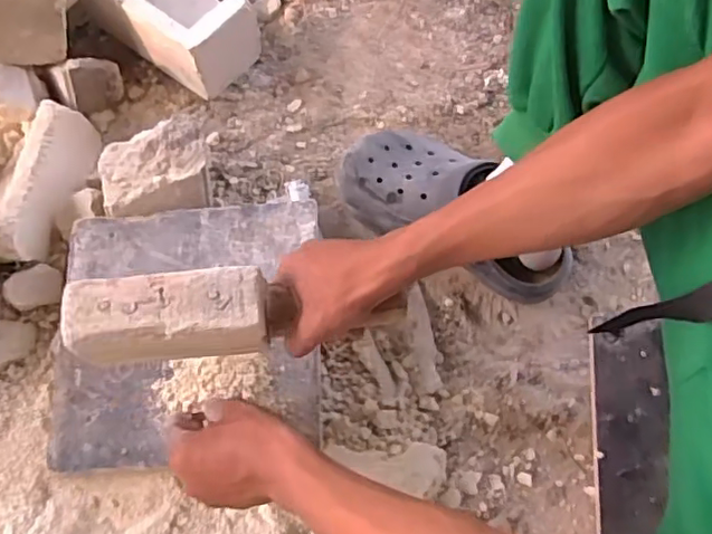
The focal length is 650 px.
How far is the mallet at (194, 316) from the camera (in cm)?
49.9
